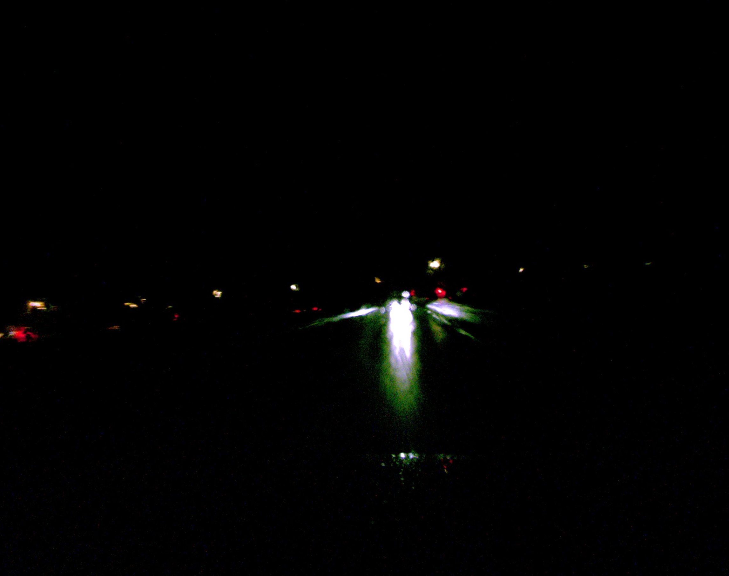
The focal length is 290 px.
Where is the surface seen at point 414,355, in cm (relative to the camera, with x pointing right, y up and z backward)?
(156, -207, -876)

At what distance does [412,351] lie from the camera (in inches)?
371

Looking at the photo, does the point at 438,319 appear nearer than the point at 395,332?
No

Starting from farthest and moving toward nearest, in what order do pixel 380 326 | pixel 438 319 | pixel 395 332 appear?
pixel 438 319 → pixel 380 326 → pixel 395 332

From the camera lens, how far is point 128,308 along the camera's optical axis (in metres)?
54.5

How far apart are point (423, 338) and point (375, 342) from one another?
7.29 ft

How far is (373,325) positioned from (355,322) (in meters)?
3.86

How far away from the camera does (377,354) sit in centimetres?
902

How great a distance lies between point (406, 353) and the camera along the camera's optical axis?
9.09 meters

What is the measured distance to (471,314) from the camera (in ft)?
41.3

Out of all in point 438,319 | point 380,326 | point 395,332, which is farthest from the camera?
point 438,319

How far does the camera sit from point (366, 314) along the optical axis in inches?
1128

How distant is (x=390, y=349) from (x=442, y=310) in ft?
47.1

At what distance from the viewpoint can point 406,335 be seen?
43.7 feet

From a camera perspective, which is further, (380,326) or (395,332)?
(380,326)

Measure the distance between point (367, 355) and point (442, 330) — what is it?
7242 mm

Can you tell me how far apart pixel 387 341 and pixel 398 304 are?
36.6 m

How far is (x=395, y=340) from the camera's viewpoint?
12.1 m

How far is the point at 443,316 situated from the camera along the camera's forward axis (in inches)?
921

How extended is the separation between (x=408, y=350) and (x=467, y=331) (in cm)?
466

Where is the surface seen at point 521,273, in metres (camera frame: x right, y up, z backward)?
(42.84, 3.76, -80.10)

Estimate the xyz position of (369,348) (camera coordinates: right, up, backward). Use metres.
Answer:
(0.21, -2.15, -10.09)
